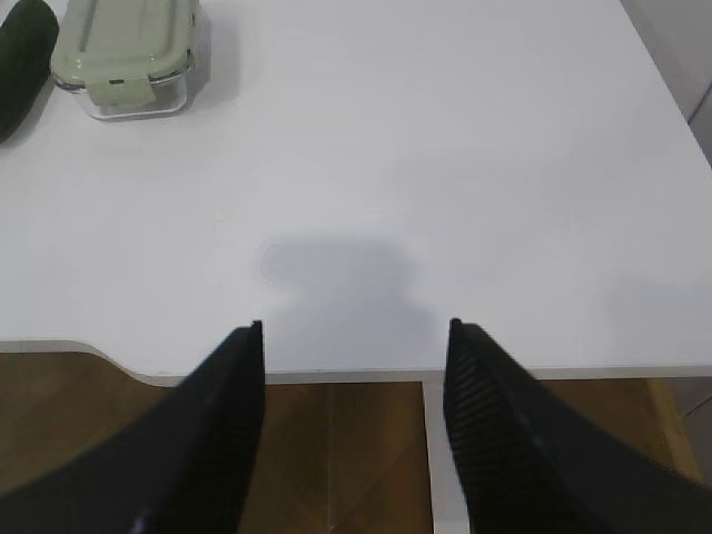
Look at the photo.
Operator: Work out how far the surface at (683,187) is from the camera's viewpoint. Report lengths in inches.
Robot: About 15.9 in
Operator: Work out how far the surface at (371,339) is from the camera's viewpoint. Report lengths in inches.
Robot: About 13.2 in
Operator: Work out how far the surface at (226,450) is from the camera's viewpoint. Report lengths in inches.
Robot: About 3.6 in
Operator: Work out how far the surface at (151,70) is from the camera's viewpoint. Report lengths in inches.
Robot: About 15.9 in
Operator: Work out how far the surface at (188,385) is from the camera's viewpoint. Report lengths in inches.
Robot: About 3.6 in
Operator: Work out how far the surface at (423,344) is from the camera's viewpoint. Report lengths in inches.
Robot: About 13.2 in
